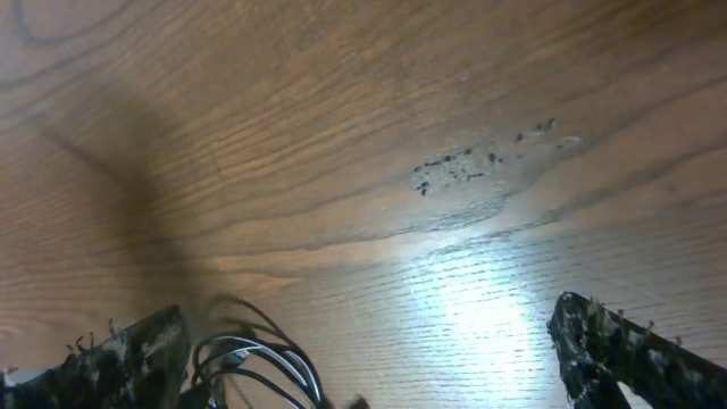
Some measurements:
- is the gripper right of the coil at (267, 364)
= yep
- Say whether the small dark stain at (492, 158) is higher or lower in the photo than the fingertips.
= higher
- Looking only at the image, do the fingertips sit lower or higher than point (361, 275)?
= lower
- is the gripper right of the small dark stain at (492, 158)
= nope
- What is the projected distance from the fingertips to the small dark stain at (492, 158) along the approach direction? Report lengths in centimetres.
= 10.6
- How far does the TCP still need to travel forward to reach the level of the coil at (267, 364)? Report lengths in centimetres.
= 14.9
